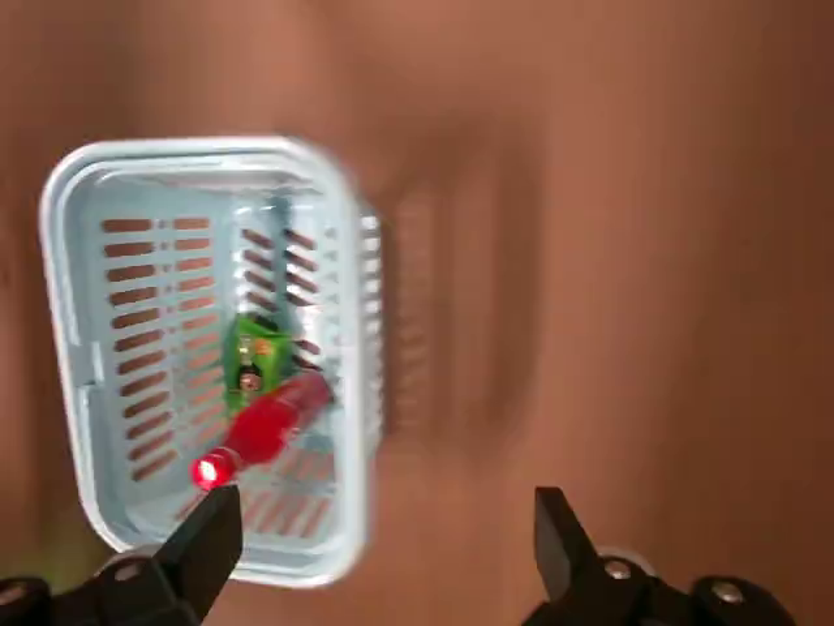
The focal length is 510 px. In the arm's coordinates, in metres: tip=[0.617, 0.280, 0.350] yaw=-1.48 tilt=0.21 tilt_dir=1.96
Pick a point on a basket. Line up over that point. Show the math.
Basket: pixel (172, 238)
Spot straight below the gripper: (482, 309)
Gap right in the picture ≈ -0.271 m
Gap up in the picture ≈ 0.071 m
Picture right, in the arm's axes = (cos(yaw), sin(yaw)) = (cos(-1.48), sin(-1.48)) = (0.091, -0.996)
Picture up, in the arm's axes = (-sin(yaw), cos(yaw)) = (0.996, 0.091)
Move = gap right * picture right + gap up * picture up = -0.271 * (0.091, -0.996) + 0.071 * (0.996, 0.091) = (0.046, 0.276) m
Goal = tip + move = (0.617, 0.280) + (0.046, 0.276) = (0.663, 0.556) m
Distance to move = sqrt(0.046^2 + 0.276^2) = 0.280 m
Lined up before the move (within 0.02 m)? 0.280 >= 0.02, so no
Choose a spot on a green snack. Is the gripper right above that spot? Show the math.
Green snack: pixel (258, 351)
Spot straight below the gripper: (482, 309)
Gap right in the picture ≈ -0.221 m
Gap up in the picture ≈ -0.043 m
Picture right, in the arm's axes = (cos(yaw), sin(yaw)) = (cos(-1.48), sin(-1.48)) = (0.091, -0.996)
Picture up, in the arm's axes = (-sin(yaw), cos(yaw)) = (0.996, 0.091)
Move = gap right * picture right + gap up * picture up = -0.221 * (0.091, -0.996) + (-0.043) * (0.996, 0.091) = (-0.063, 0.216) m
Goal = tip + move = (0.617, 0.280) + (-0.063, 0.216) = (0.554, 0.496) m
Distance to move = sqrt((-0.063)^2 + 0.216^2) = 0.225 m
Lined up (within 0.02 m)? 0.225 >= 0.02, so no
